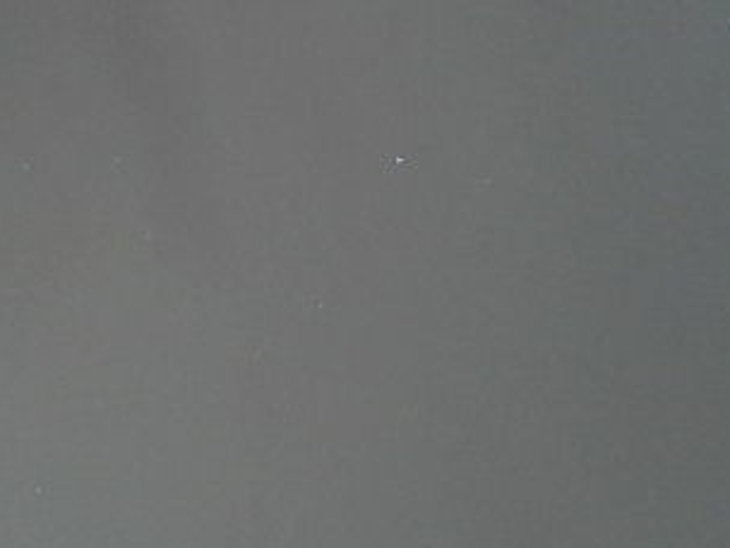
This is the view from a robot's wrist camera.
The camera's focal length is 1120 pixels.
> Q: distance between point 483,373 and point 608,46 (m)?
0.118 m
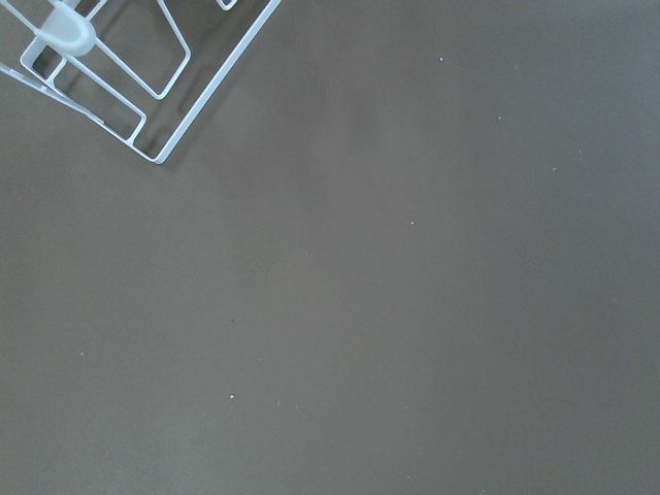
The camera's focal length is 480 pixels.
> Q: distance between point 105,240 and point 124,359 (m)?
0.097 m
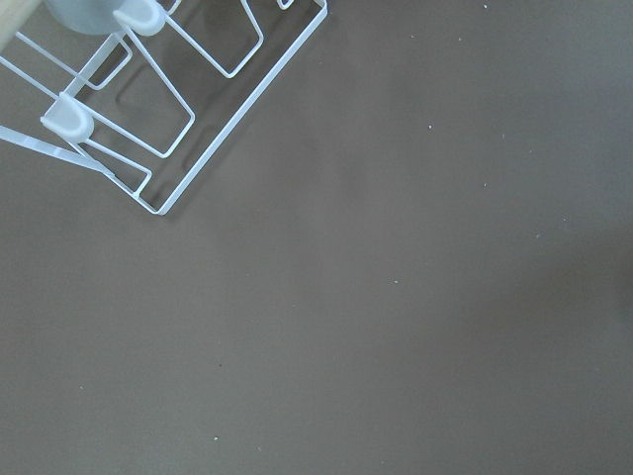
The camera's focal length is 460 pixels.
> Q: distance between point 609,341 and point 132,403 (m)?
0.402 m
